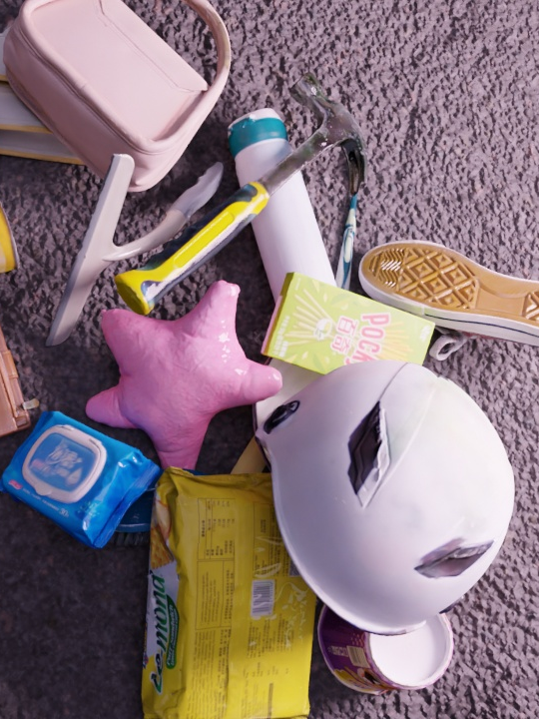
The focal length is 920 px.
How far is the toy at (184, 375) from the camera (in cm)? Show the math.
Edges: (95, 394), (276, 394)
True span across the line of sight ≈ 17.2 cm
Apparent span = 276 - 95 = 181 px
Distance from the camera = focal length * true span / apparent span = 920 * 17.2 / 181 = 87.4 cm
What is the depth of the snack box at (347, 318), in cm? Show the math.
Edges: (273, 311), (423, 363)
True span across the line of sight ≈ 15.4 cm
Apparent span = sqrt((423 - 273)^2 + (363 - 311)^2) = 159 px
Distance from the camera = focal length * true span / apparent span = 920 * 15.4 / 159 = 89.1 cm
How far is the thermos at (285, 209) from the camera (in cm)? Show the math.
Edges: (252, 111), (300, 273)
True span across the line of sight ≈ 17.6 cm
Apparent span = sqrt((300 - 252)^2 + (273 - 111)^2) = 169 px
Distance from the camera = focal length * true span / apparent span = 920 * 17.6 / 169 = 95.8 cm
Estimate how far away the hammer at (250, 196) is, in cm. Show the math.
Edges: (339, 103), (142, 313)
True span across the line of sight ≈ 27.7 cm
Apparent span = sqrt((339 - 142)^2 + (313 - 103)^2) = 288 px
Distance from the camera = focal length * true span / apparent span = 920 * 27.7 / 288 = 88.5 cm
